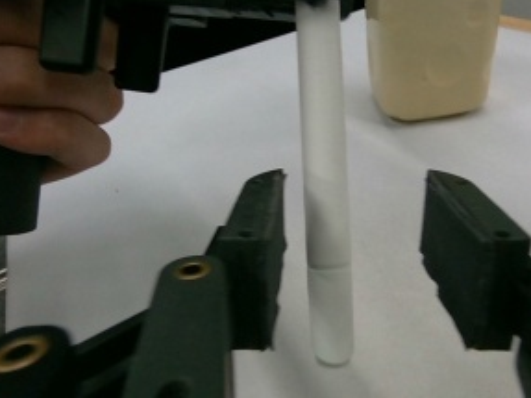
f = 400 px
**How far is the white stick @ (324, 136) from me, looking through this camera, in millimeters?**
Roughly 110 mm.

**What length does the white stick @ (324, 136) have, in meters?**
Roughly 0.098 m.

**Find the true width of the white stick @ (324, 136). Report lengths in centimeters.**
Roughly 1.2 cm.

